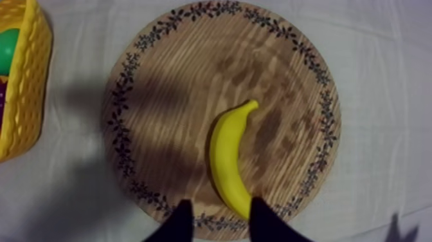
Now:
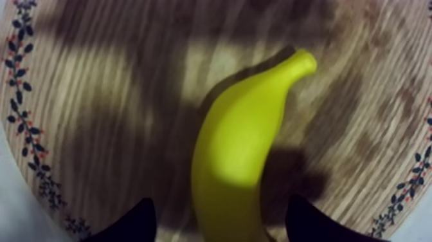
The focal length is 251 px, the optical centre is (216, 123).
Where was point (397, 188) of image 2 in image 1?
[310, 166]
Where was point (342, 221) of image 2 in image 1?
[281, 184]
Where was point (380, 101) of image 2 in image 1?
[292, 121]
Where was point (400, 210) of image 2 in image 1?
[316, 178]
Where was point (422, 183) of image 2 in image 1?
[325, 163]
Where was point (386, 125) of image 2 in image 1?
[297, 133]
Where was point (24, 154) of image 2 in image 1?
[114, 143]
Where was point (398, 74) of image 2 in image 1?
[300, 110]
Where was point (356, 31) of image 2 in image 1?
[277, 91]
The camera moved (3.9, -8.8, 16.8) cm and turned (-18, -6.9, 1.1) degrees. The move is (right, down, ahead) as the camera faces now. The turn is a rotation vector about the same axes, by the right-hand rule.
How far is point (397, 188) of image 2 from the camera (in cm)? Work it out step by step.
In image 1: (310, 166)
Lens distortion: too large to triangulate
Depth by eye ≈ 13.7 cm
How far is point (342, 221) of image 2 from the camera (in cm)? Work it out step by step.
In image 1: (281, 184)
Lens distortion: too large to triangulate
Depth by eye ≈ 14.7 cm
